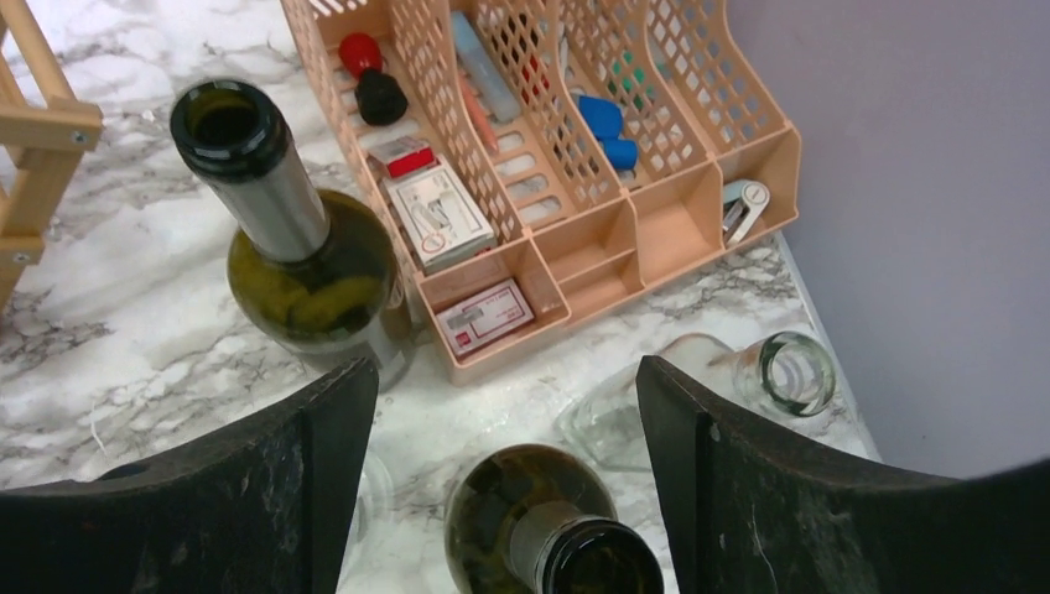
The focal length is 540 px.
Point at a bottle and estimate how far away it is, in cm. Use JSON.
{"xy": [311, 262], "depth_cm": 21.0}
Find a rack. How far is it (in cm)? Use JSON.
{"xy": [607, 232], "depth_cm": 42.8}
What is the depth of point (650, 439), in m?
0.136
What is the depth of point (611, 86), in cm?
50.0
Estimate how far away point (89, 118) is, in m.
0.271
